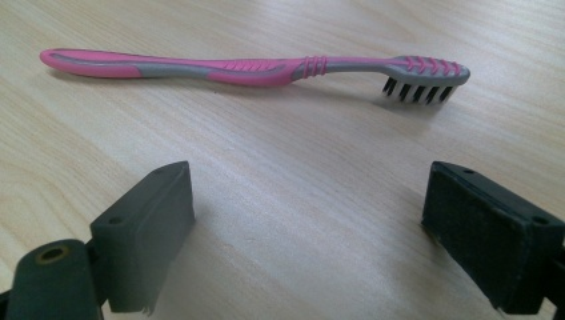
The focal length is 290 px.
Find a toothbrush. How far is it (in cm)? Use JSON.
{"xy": [253, 68], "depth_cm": 12.4}
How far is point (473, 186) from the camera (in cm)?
7.1
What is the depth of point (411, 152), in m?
0.114
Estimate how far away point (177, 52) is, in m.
0.143
